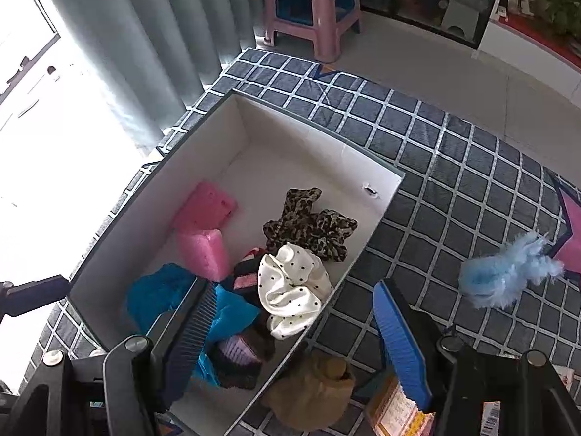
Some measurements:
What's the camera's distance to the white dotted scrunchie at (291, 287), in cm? About 24.2 centimeters
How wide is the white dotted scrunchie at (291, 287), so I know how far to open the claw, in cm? About 6.5 centimeters
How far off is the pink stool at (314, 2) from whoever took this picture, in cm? About 99.5 centimeters
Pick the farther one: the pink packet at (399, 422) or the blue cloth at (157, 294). The blue cloth
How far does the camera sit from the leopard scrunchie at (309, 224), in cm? About 31.8 centimeters
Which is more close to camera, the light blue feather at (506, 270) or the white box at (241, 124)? The light blue feather
